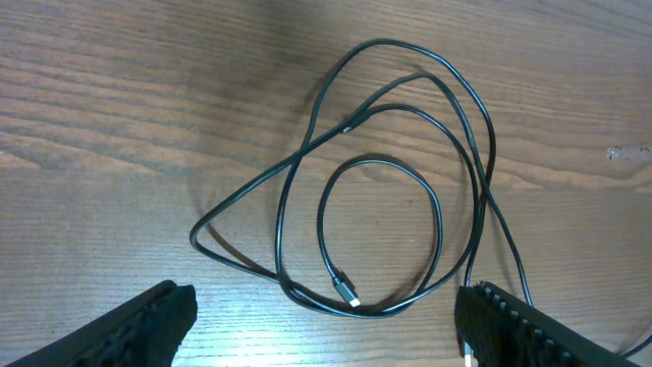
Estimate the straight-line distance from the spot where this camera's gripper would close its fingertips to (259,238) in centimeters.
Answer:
17.9

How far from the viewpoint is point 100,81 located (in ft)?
0.784

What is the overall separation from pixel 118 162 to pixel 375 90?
0.712ft

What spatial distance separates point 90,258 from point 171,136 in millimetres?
104

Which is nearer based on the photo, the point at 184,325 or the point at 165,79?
the point at 184,325

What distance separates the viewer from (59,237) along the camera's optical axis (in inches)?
8.94

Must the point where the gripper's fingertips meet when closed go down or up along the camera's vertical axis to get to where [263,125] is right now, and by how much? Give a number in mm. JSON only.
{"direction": "up", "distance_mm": 81}

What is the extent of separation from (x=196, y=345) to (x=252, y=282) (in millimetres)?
60

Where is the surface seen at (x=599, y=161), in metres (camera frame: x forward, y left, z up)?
(0.378, -0.313, 0.026)

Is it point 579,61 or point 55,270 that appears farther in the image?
point 579,61

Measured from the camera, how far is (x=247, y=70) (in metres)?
0.269

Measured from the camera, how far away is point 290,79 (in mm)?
280

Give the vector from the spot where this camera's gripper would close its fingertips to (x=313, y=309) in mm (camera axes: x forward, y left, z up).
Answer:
(179, 12, -70)

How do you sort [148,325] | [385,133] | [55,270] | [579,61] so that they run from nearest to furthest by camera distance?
1. [148,325]
2. [55,270]
3. [385,133]
4. [579,61]

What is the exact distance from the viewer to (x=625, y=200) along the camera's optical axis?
38.6cm

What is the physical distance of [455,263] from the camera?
0.316m

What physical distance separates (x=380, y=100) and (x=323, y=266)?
15.7 centimetres

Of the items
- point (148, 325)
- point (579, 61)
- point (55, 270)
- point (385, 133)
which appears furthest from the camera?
point (579, 61)

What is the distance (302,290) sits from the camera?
0.273 meters

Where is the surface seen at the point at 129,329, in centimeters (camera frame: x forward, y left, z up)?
(6.6, 4.0, -3.0)

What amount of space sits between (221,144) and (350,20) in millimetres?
161

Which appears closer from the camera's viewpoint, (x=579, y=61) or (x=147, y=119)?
(x=147, y=119)

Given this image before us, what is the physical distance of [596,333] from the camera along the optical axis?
36.3cm

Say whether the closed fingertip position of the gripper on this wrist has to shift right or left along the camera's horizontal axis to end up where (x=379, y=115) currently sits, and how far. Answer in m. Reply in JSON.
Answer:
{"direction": "right", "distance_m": 0.047}

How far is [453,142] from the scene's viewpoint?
32.1cm

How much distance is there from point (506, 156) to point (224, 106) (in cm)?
27.9

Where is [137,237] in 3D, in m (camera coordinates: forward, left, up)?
(0.241, 0.140, -0.039)
